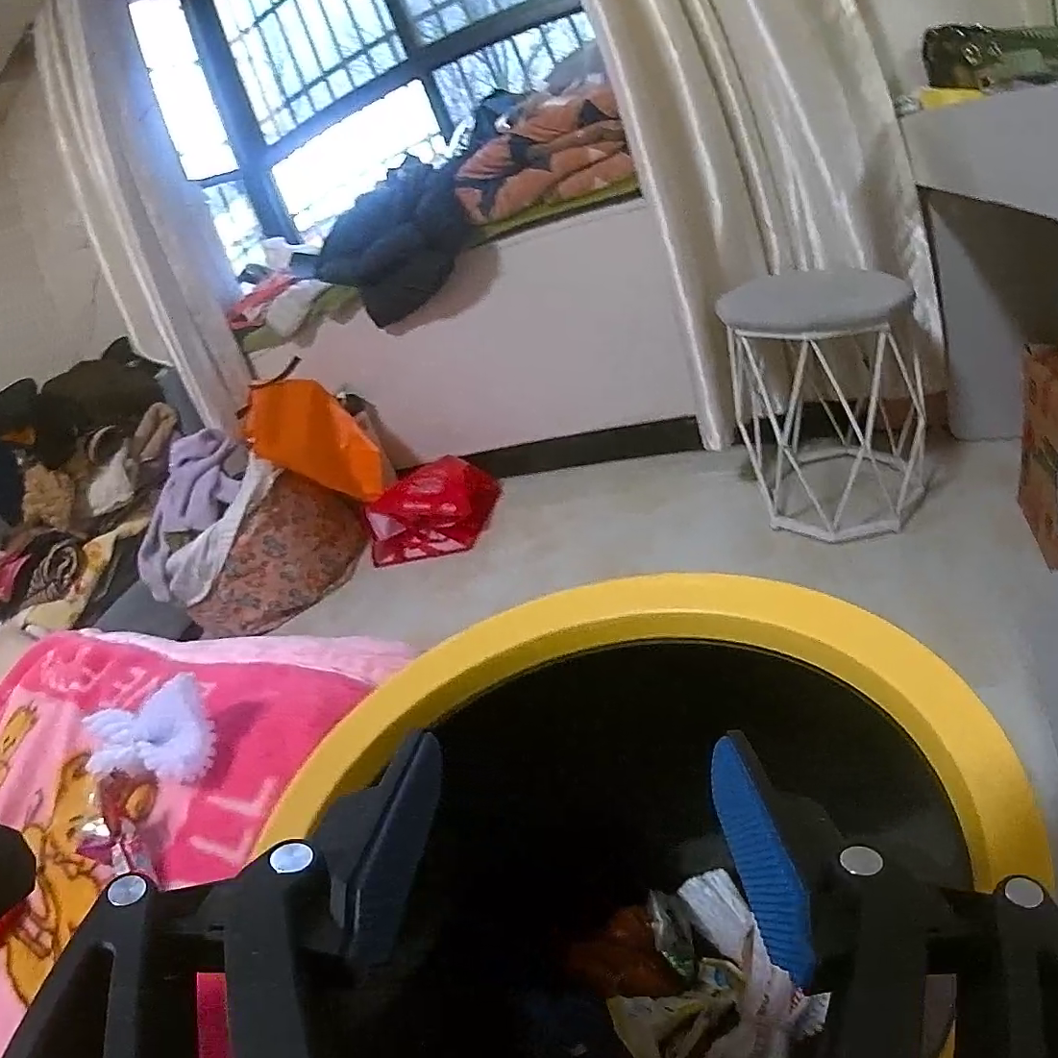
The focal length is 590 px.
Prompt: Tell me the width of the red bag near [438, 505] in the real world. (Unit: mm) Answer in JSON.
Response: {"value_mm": 356}

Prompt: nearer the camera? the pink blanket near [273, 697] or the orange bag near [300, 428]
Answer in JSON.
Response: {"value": "pink blanket"}

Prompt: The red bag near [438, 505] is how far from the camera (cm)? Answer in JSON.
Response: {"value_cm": 143.6}

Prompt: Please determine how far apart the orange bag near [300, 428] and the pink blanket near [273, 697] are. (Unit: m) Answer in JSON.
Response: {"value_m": 1.260}

